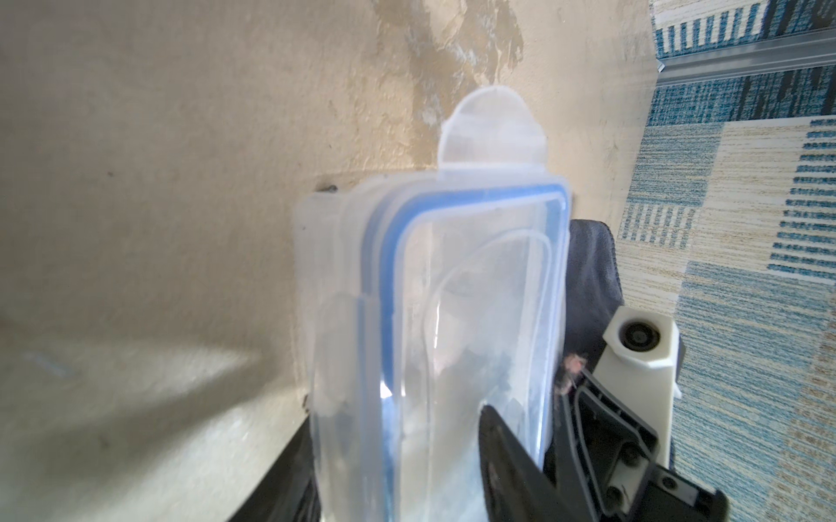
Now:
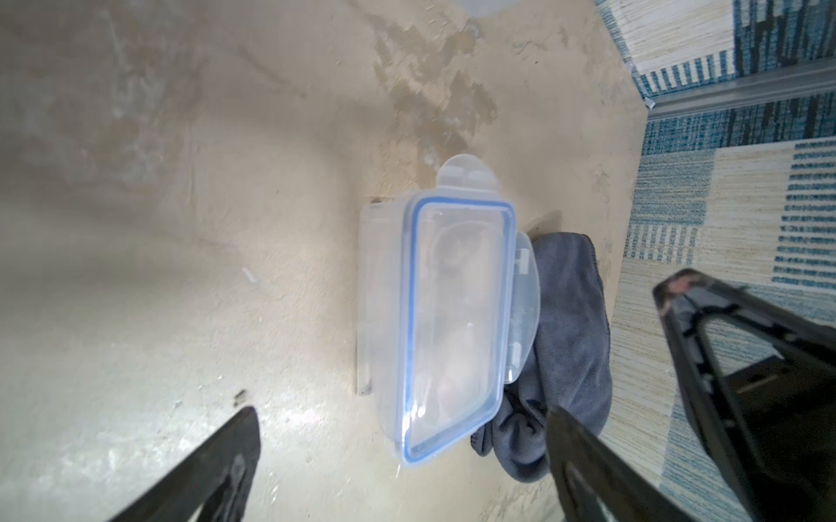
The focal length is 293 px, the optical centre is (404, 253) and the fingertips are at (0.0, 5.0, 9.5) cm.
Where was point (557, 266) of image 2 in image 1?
[575, 263]
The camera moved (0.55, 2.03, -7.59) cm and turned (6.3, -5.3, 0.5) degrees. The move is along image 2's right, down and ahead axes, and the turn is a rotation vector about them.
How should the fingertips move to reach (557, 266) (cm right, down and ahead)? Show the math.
In image 1: (575, 263)
Lens distortion: small
With the camera's turn undone = (575, 263) rotated by (-6.3, 5.3, -0.5) degrees = (616, 295)
Disparity in x = 616 - 557 = 59 px
Pixels from centre = 616 - 404 = 212 px
Depth = (focal length * move right - pixels from centre * move ahead) / disparity = (293 * 0.55 - 212 * (-7.59)) / 59 = (161.15 - (-1609.08)) / 59 = 1770.23 / 59 = 30.0 cm
Right of the camera = (x - centre x) * depth / focal length = (557 - 404) * 30.0 / 293 = 15.7 cm
Down from the camera = (y - centre y) * depth / focal length = (266 - 253) * 30.0 / 293 = 1.3 cm
From the fingertips = (right, down, depth) - fingertips = (15.7, 1.3, 30.0) - (0.0, 5.0, 9.5) = (15.7, -3.7, 20.5) cm
Would the fingertips close on that exact spot? no
